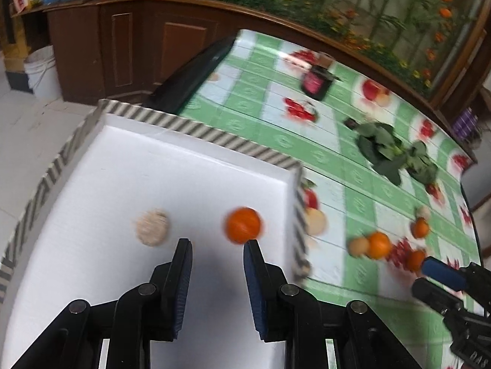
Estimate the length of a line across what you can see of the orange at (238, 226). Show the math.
Actual span ≈ 3.4 cm
Endpoints: (224, 232), (260, 218)
Span in the image = √((260 − 224)² + (232 − 218)²) = 39 px
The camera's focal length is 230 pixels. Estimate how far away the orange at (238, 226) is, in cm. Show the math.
Depth = focal length × actual span / span in the image = 230 × 3.4 / 39 = 20.1 cm
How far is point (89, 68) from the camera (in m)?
1.100
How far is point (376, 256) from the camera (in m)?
0.215
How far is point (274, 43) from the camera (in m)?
0.443
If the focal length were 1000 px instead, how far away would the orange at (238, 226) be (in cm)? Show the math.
Depth = focal length × actual span / span in the image = 1000 × 3.4 / 39 = 87.2 cm
